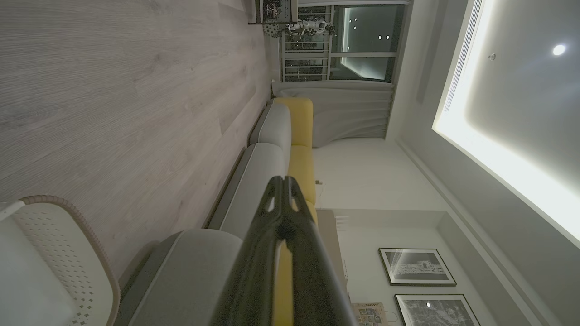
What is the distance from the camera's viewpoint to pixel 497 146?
7.623ft

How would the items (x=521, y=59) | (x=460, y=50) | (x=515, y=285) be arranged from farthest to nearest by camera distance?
(x=460, y=50)
(x=521, y=59)
(x=515, y=285)

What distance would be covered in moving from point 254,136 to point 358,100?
232.1 cm

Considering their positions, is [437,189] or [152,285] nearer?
[152,285]

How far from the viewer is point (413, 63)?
11.336ft

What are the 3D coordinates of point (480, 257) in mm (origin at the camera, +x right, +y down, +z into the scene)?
(1826, 969, 2008)

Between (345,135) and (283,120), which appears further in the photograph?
(345,135)

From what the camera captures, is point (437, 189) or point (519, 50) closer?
point (519, 50)

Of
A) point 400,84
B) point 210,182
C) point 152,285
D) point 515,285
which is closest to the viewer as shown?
point 152,285

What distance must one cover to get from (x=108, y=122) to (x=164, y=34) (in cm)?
41.3

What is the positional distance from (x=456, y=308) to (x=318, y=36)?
374.8 centimetres

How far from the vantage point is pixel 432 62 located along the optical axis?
11.018 ft

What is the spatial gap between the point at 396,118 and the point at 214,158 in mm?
3525

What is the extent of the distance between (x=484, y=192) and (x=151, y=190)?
10.042 ft

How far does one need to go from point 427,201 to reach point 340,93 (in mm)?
2026

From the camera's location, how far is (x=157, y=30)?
74.6cm

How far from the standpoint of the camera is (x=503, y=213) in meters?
2.107

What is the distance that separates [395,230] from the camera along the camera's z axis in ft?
8.486

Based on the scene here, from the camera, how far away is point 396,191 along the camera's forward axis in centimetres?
277.0

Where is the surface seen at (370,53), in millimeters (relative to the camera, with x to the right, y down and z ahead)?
(1360, -1676, 3621)

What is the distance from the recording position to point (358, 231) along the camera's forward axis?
2574 mm

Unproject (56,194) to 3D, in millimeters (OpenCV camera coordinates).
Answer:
(-473, 81, 432)

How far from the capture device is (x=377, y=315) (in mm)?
1661
